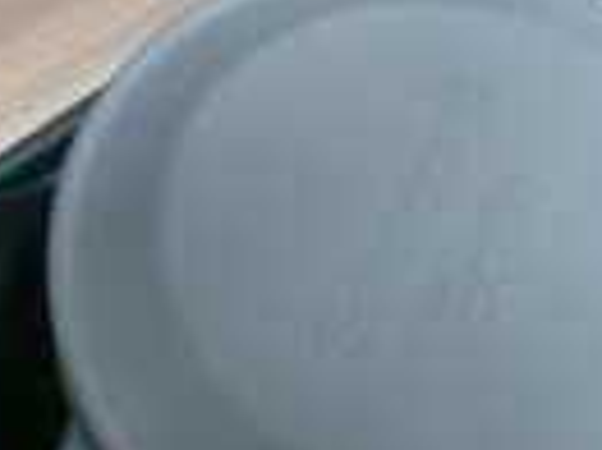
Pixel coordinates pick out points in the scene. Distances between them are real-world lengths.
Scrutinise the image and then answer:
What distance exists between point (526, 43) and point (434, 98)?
0.011 metres

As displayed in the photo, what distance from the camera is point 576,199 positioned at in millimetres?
83

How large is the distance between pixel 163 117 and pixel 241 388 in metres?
0.025

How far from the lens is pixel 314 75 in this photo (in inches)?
3.46

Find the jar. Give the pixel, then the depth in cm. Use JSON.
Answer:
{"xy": [420, 365], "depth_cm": 7.4}

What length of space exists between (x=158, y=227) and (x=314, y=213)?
0.013 meters

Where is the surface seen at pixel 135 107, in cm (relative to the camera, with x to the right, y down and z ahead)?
(-1.4, -1.0, 8.5)

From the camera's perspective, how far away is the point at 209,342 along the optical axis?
74 millimetres

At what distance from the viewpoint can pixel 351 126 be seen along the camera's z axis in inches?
3.37

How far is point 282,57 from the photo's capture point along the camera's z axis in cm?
8.9

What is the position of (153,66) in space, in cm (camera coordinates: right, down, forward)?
(-1.3, -1.4, 8.8)

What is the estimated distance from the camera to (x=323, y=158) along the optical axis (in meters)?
0.084

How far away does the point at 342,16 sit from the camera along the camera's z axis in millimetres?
91

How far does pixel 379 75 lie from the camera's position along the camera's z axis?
88 millimetres
